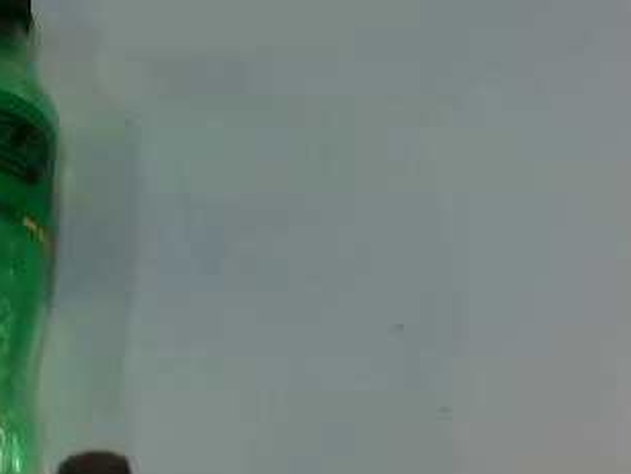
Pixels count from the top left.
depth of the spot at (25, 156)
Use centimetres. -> Approximately 44.8 cm
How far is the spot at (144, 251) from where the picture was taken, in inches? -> Approximately 19.1 in
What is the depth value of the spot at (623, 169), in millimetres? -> Approximately 521 mm
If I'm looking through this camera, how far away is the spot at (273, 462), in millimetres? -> Approximately 432 mm
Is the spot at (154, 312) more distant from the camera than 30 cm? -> Yes
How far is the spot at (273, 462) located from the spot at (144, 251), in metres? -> Approximately 0.104 m
